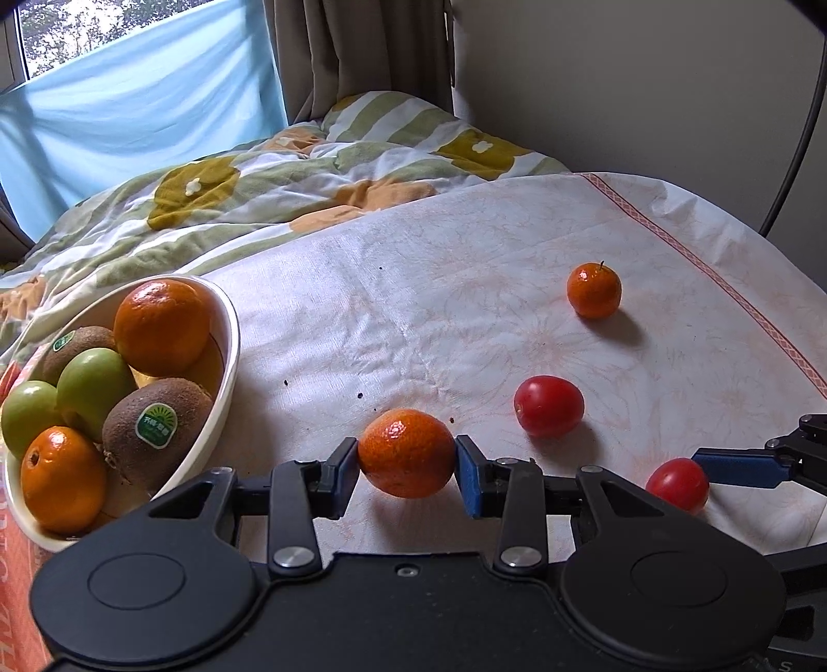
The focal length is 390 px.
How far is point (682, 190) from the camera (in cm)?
30.0
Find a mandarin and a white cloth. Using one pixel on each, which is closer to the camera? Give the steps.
Mandarin: at (406, 448), depth ≈ 13.0 cm
White cloth: at (432, 304), depth ≈ 24.6 cm
Compare the depths: 13.0 < 24.6
Closer: mandarin
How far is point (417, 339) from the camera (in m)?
0.227
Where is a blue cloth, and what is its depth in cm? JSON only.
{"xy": [187, 87], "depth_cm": 93.8}
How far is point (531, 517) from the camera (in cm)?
7.4
